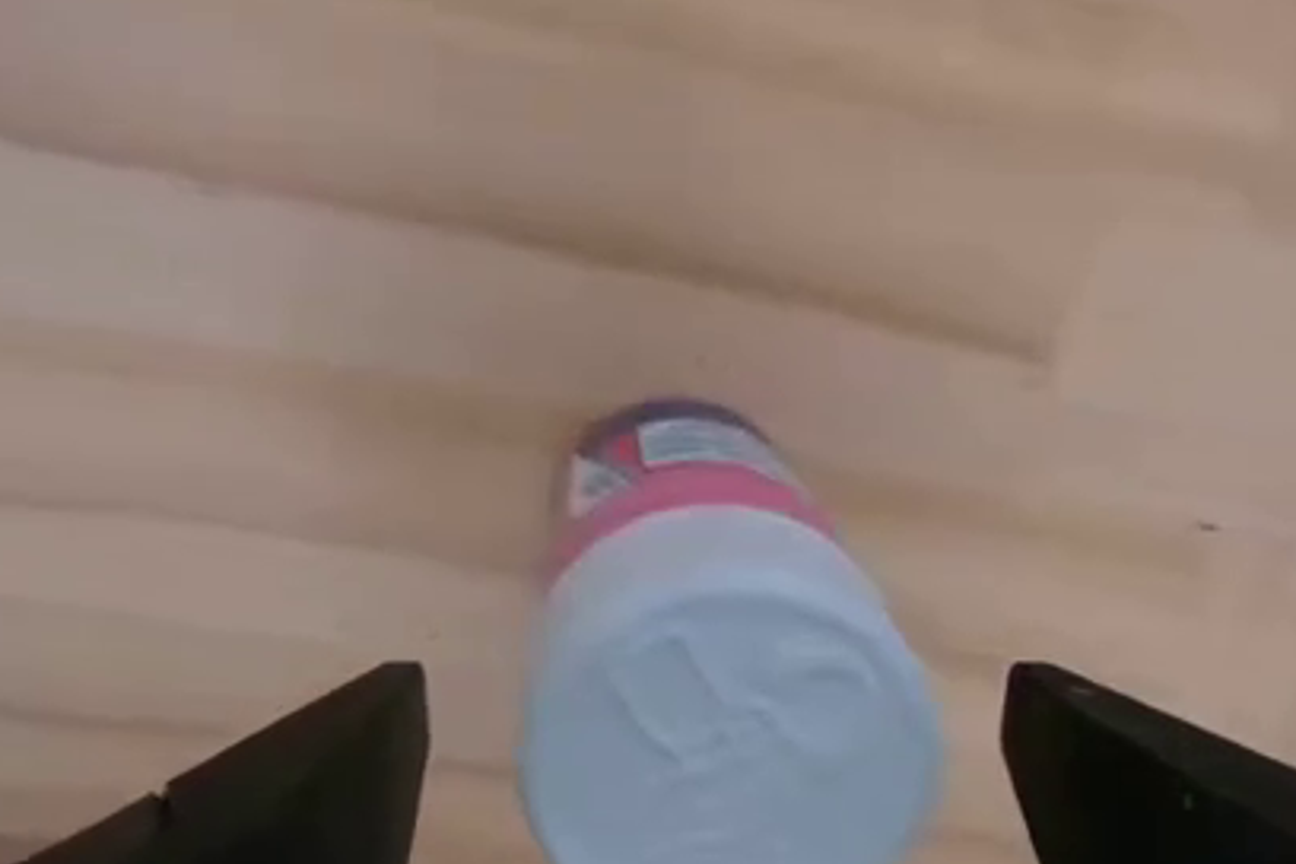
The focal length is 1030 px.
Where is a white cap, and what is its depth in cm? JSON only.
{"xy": [729, 725], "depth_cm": 9.8}
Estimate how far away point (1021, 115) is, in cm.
15.9
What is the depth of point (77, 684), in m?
0.18
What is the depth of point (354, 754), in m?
0.08
